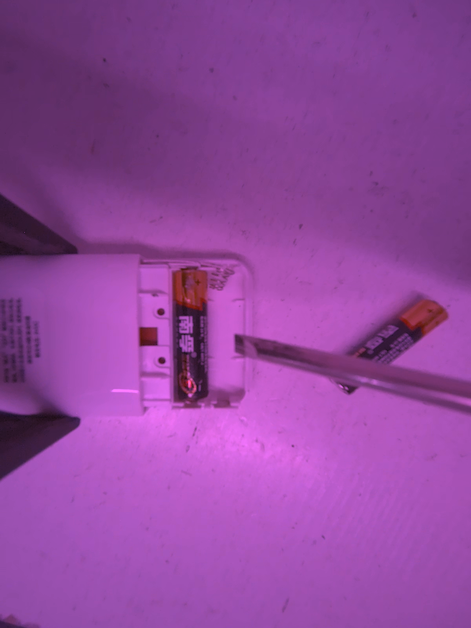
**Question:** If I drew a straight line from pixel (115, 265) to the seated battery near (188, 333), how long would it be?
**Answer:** 3.1cm

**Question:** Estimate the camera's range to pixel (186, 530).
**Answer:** 9.9cm

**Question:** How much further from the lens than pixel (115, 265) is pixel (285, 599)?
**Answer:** 2.1cm

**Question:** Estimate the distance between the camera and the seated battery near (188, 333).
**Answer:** 8.7cm

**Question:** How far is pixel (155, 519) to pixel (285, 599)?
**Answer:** 6.0cm

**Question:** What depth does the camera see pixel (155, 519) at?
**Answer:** 9.8cm

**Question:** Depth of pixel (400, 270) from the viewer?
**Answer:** 10.6cm

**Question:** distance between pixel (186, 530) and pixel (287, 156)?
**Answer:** 14.7cm

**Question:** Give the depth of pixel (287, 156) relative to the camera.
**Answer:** 10.3cm

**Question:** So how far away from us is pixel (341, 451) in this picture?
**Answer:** 10.4cm

